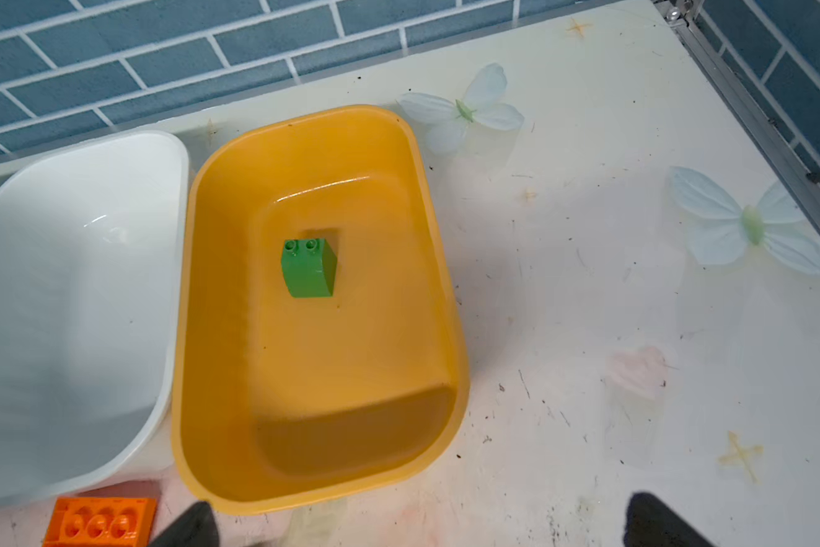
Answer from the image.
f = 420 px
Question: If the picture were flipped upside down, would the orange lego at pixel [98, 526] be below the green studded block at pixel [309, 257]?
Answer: no

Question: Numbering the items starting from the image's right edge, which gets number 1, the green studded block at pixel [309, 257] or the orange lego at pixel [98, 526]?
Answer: the green studded block

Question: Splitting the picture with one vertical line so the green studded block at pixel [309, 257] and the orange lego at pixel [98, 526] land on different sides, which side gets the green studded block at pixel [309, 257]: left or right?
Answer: right

